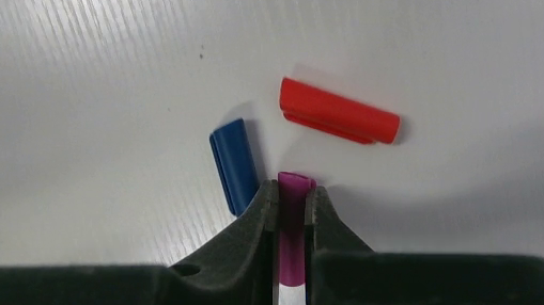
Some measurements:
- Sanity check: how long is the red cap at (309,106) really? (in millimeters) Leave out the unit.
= 41
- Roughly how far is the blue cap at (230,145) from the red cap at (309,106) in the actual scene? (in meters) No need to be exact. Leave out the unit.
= 0.03
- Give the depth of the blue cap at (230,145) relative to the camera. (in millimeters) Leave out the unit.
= 146
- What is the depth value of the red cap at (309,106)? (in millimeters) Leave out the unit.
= 140
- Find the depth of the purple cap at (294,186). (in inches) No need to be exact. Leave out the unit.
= 6
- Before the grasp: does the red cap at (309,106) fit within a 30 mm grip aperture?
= yes
